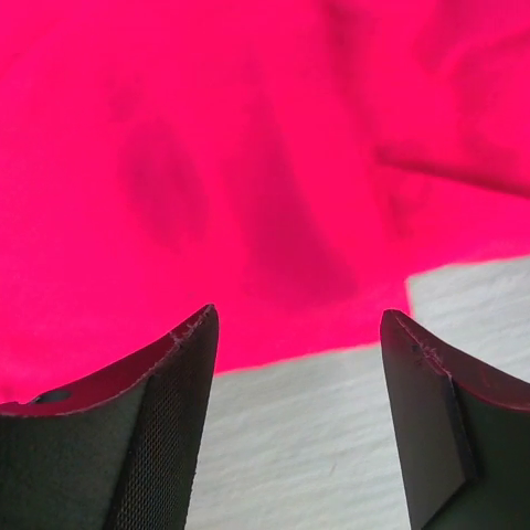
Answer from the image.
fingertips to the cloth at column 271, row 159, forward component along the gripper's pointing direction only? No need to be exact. Approximately 5 cm
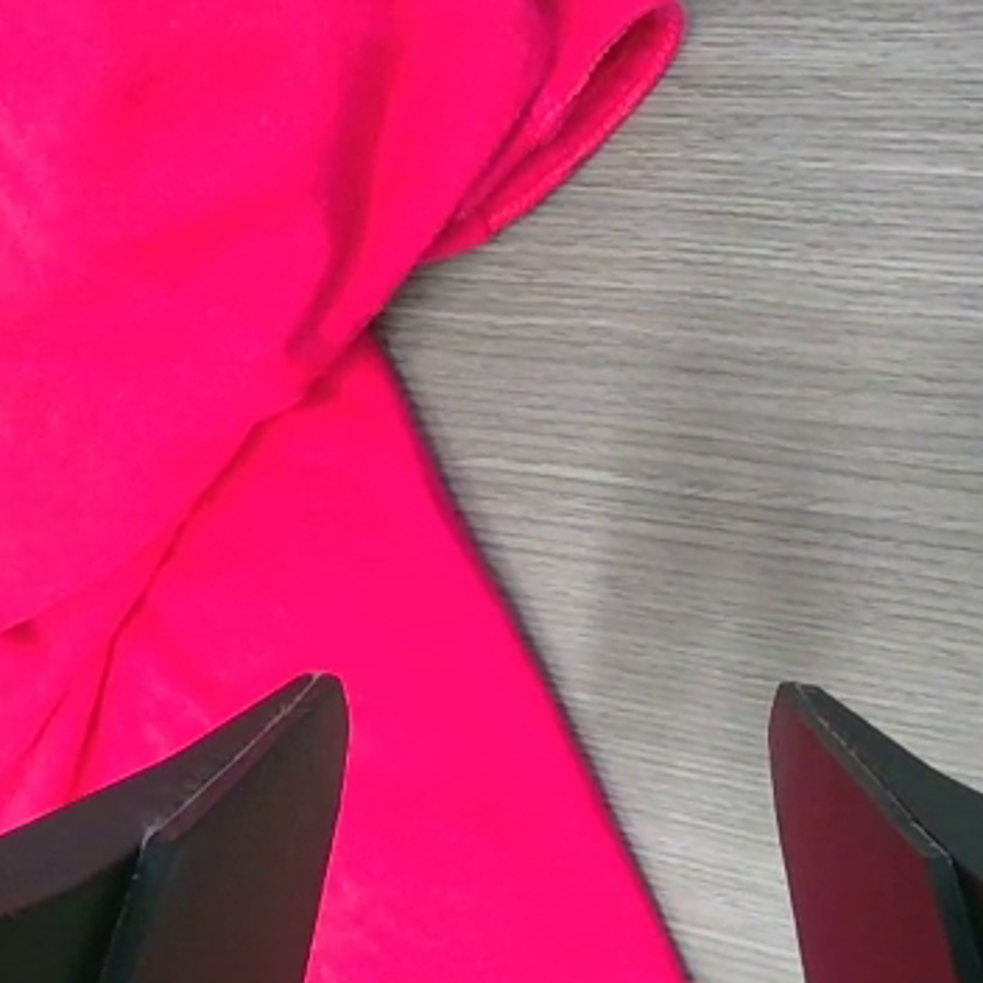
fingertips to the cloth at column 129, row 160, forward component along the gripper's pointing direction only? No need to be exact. Approximately 13 cm
